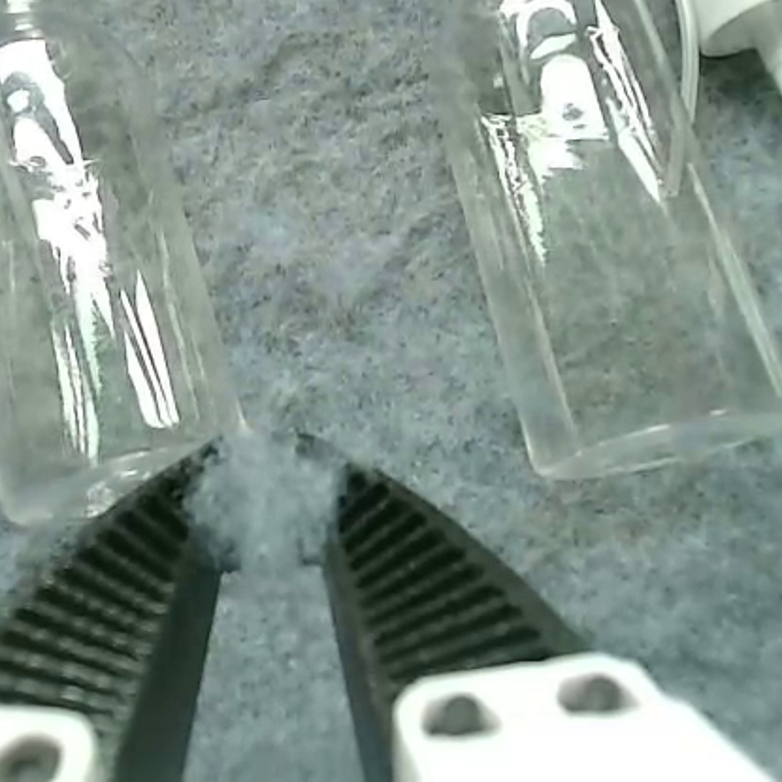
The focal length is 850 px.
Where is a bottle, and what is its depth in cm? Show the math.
Pixel: (639, 357)
Endpoints: (468, 218), (696, 150)
Apparent size = sqrt((696 - 468)^2 + (218 - 150)^2) = 238 px
Actual size: about 4.8 cm
Distance from the camera = focal length * actual size / apparent size = 850 * 4.8 / 238 = 17.1 cm
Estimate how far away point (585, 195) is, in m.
0.177
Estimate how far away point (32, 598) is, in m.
0.096
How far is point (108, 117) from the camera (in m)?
0.193
